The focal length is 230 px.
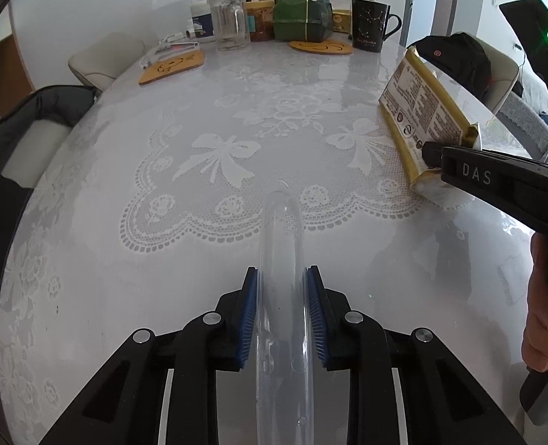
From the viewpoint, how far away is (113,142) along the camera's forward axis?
233 mm

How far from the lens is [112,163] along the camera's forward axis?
0.209 m

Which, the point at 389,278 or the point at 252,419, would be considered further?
the point at 389,278

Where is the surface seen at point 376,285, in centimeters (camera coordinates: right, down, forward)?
(6.0, 3.7, 12.5)

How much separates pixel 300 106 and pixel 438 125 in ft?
0.489

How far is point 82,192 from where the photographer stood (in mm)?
189

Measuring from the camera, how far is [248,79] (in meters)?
0.287

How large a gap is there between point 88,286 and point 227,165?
15.1 cm

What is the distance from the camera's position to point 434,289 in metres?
0.118

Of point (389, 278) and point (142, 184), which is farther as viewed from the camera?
point (142, 184)

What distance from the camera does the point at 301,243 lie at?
0.144 metres

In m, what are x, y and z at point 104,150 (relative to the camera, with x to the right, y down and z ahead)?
(-0.212, -0.089, 0.226)

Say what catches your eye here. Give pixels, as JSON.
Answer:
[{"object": "lace-covered table", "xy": [131, 256]}, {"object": "clear plastic tray", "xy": [281, 259]}]

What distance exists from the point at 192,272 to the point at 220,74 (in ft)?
1.043

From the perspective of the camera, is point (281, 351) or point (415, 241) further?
point (415, 241)

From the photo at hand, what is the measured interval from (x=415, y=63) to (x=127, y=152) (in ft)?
1.009

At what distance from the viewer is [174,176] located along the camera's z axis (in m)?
0.184

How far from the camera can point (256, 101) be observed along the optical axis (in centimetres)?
24.5
